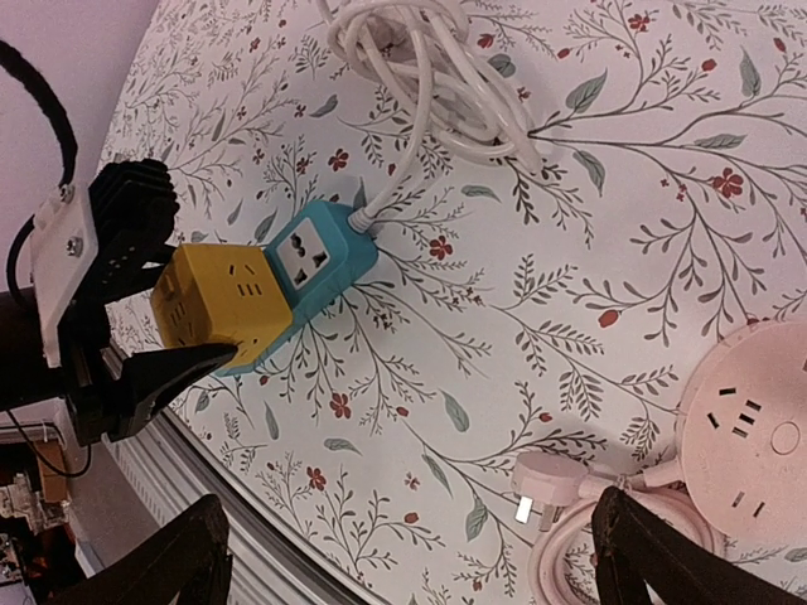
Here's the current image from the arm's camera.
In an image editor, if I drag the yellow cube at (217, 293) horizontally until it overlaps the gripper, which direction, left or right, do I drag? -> Right.
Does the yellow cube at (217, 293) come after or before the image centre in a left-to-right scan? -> Before.
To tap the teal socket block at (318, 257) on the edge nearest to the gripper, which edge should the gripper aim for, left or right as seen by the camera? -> Right.
